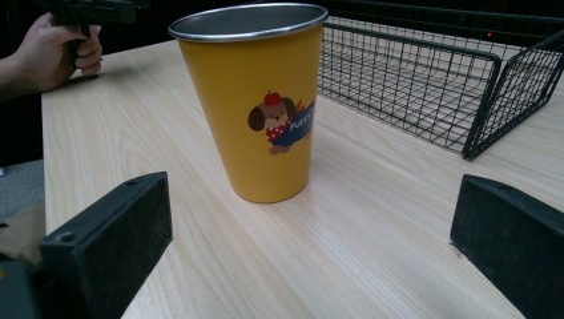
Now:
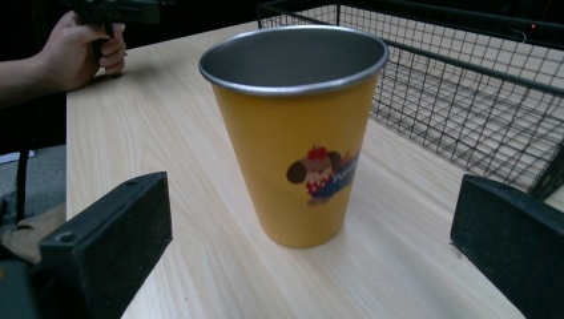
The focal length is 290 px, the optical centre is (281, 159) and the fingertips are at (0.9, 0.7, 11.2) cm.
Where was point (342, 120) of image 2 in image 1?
[291, 67]
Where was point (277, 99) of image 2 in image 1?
[234, 43]
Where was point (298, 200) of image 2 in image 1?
[260, 148]
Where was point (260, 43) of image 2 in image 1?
[224, 18]
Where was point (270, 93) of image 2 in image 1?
[228, 38]
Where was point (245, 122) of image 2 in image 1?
[209, 73]
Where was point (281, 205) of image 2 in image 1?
[246, 156]
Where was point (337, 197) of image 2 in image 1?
[296, 147]
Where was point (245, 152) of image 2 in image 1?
[211, 104]
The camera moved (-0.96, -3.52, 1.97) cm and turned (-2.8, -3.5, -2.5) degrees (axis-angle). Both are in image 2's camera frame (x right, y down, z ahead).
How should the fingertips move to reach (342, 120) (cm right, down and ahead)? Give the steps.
Match in image 1: (291, 67)
Lens distortion: small
Corrected for the turn = (291, 67) rotated by (2.8, 3.5, 2.5) degrees = (314, 52)
Parallax in y = 52 − 120 = -68 px
Pixels from centre = 52 − 159 = -107 px
Depth = (focal length × move down − pixels from centre × move ahead) / parallax = (290 × (-3.52) − (-107) × 1.97) / (-68) = (-1020.8 − (-210.79)) / (-68) = -810.01 / (-68) = 11.9 cm
Right of the camera = (x − centre x) × depth / focal length = (342 − 281) × 11.9 / 290 = 2.5 cm
Down from the camera = (y − centre y) × depth / focal length = (120 − 159) × 11.9 / 290 = -1.6 cm
From the fingertips = (right, down, depth) − fingertips = (2.5, -1.6, 11.9) − (0.9, 0.7, 11.2) = (1.6, -2.3, 0.7) cm
Between the fingers? no
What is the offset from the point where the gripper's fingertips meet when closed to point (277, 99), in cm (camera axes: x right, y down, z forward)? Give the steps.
Match in image 1: (234, 43)
Lens distortion: small
Corrected for the turn = (234, 43) rotated by (2.8, 3.5, 2.5) degrees = (257, 26)
Parallax in y = 26 − 99 = -73 px
Pixels from centre = 26 − 159 = -133 px
Depth = (focal length × move down − pixels from centre × move ahead) / parallax = (290 × (-3.52) − (-133) × 1.97) / (-73) = (-1020.8 − (-262.01)) / (-73) = -758.79 / (-73) = 10.4 cm
Right of the camera = (x − centre x) × depth / focal length = (277 − 281) × 10.4 / 290 = -0.1 cm
Down from the camera = (y − centre y) × depth / focal length = (99 − 159) × 10.4 / 290 = -2.2 cm
From the fingertips = (right, down, depth) − fingertips = (-0.1, -2.2, 10.4) − (0.9, 0.7, 11.2) = (-1.0, -2.9, -0.8) cm
Between the fingers? no
